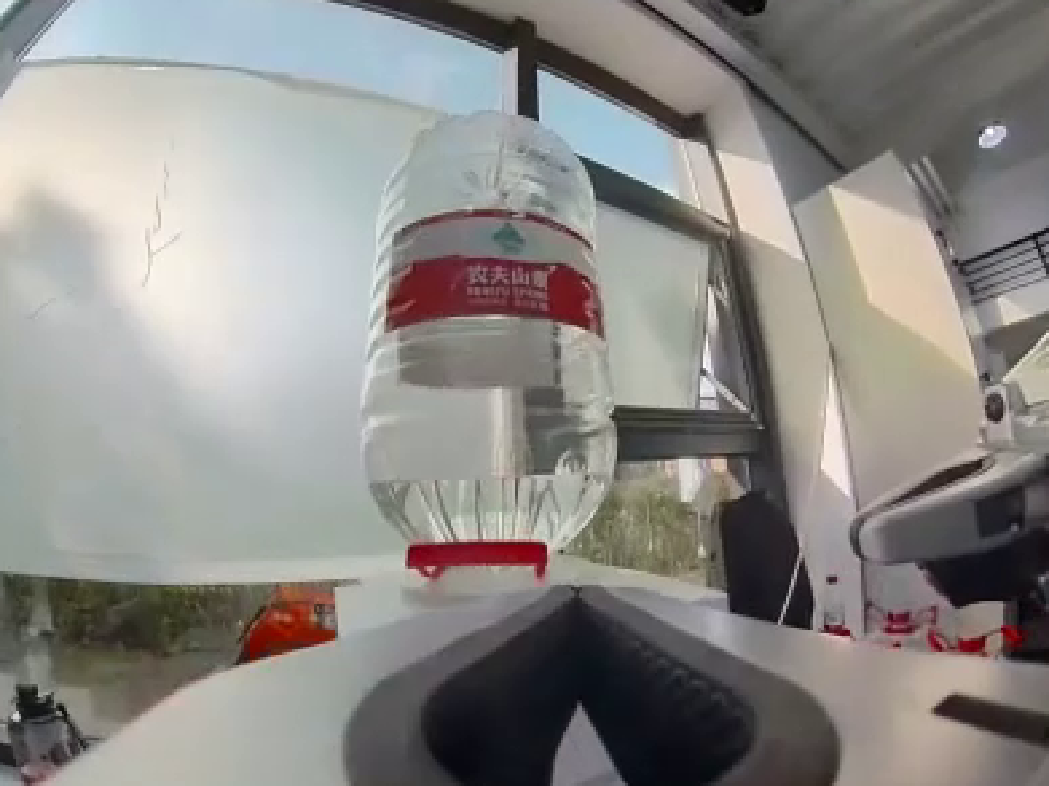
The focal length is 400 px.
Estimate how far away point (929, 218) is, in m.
0.901
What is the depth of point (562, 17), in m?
1.178
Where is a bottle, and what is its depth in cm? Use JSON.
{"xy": [492, 352], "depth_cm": 29.1}
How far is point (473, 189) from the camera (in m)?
0.323
